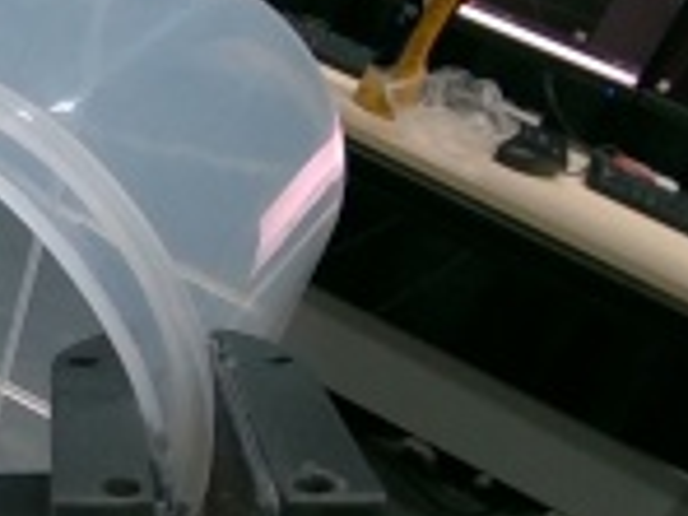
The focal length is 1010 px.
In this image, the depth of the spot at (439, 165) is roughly 3.7 feet.
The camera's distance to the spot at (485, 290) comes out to 6.1 feet.
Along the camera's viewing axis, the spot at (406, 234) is 6.0 feet out.
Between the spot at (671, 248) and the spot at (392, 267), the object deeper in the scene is the spot at (392, 267).
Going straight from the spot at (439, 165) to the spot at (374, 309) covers 2.5 feet.
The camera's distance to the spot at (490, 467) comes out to 5.5 feet.
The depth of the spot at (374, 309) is 6.1 feet.
